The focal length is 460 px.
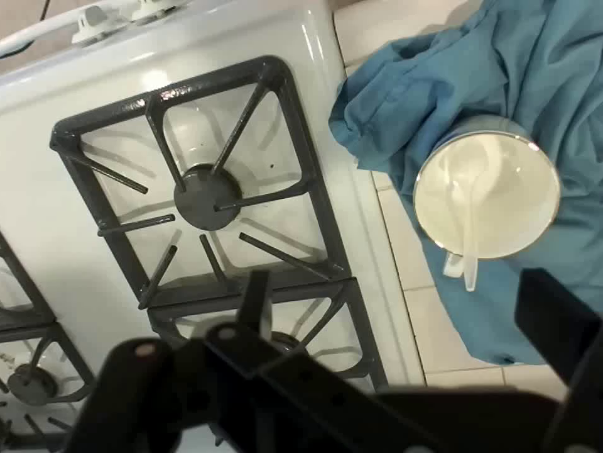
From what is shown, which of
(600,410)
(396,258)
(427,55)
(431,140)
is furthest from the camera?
(396,258)

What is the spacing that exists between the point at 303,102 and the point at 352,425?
36.9cm

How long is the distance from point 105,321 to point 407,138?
46.6 cm

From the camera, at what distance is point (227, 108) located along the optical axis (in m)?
0.441

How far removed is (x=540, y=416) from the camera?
87 millimetres

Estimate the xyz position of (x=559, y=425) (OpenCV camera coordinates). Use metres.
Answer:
(0.042, 0.033, 0.075)

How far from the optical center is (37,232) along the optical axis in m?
0.570

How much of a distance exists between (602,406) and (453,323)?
0.381 metres

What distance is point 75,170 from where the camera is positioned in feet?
1.657

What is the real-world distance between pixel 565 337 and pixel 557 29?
25.9cm

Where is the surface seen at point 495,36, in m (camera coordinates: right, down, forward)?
(0.136, -0.134, 0.322)

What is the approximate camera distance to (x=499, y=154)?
0.303 meters

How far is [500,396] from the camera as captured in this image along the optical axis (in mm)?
94

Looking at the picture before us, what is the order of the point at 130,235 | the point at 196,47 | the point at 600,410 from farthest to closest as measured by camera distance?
the point at 130,235
the point at 196,47
the point at 600,410

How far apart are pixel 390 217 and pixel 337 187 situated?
0.191ft

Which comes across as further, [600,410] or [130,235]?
[130,235]

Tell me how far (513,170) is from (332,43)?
18.4cm

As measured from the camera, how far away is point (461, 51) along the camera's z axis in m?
0.317

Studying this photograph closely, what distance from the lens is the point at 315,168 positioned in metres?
0.437

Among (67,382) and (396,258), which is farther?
(67,382)

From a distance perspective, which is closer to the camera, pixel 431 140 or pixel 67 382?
pixel 431 140

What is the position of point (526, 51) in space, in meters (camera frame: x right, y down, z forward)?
(0.157, -0.122, 0.320)

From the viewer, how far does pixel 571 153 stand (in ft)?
1.050
